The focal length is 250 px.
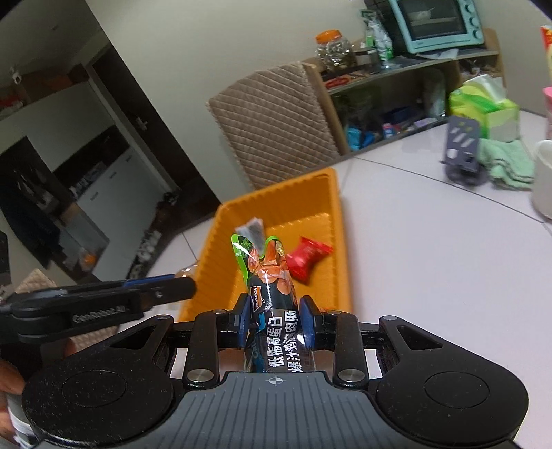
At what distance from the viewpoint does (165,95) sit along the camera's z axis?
1.079 metres

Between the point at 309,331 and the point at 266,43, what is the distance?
1.257 metres

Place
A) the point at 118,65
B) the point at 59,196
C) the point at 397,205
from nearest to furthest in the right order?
the point at 397,205
the point at 59,196
the point at 118,65

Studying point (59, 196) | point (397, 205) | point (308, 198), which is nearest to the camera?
point (397, 205)

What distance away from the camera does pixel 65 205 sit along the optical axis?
5.594 ft

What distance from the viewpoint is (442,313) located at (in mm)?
226

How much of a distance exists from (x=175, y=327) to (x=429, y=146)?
522 millimetres

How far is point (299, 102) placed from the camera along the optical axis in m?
0.939

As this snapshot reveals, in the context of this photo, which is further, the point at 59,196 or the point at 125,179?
the point at 125,179

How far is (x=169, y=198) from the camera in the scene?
2.922 metres

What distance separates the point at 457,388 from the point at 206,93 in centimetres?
135.1

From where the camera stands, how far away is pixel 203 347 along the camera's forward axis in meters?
0.070

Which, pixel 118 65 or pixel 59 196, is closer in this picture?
pixel 59 196

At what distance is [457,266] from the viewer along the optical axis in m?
0.250

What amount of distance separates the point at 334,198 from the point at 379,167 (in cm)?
18.1

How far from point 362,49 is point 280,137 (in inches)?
19.92

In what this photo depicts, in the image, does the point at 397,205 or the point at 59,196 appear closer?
the point at 397,205

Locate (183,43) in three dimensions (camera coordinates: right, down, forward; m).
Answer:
(-0.440, -0.929, 0.905)

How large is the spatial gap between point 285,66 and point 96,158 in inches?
92.68

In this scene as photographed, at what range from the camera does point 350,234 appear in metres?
0.369

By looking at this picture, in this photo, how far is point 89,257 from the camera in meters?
1.833

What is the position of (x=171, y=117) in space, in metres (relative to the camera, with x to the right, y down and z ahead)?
(-0.545, -0.634, 1.167)

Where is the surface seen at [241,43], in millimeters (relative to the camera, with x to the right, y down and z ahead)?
(-157, -903, 933)
